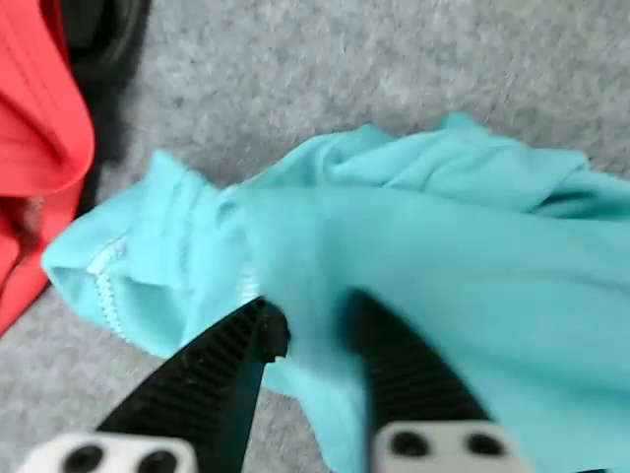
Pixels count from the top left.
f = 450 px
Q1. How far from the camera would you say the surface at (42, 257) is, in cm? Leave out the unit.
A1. 15.8

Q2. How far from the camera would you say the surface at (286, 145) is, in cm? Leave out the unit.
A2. 16.4

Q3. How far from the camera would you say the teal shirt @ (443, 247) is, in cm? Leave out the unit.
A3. 14.0

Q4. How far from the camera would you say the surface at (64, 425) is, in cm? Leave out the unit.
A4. 19.3

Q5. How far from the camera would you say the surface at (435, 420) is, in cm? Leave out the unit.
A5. 8.0

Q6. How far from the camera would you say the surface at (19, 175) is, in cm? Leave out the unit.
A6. 14.0

